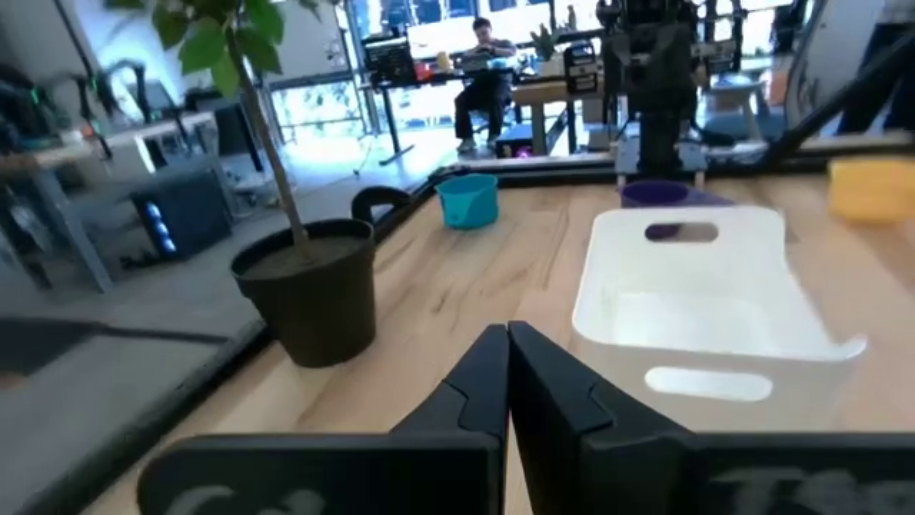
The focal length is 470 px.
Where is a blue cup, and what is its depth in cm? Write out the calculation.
Location: (472, 199)
Edge pixels: (443, 203), (497, 200)
Span in the image = √((497 − 443)² + (203 − 200)²) = 54 px
Physical span ≈ 7.3 cm
Depth = focal length × physical span ÷ span in the image = 470 × 7.3 ÷ 54 = 63.5 cm
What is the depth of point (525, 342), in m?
0.092
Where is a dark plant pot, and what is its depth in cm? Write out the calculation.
Location: (316, 302)
Edge pixels: (252, 300), (374, 289)
Span in the image = √((374 − 252)² + (300 − 289)²) = 122 px
Physical span ≈ 9.9 cm
Depth = focal length × physical span ÷ span in the image = 470 × 9.9 ÷ 122 = 38.1 cm
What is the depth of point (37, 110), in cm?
285.1
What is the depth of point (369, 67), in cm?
445.3
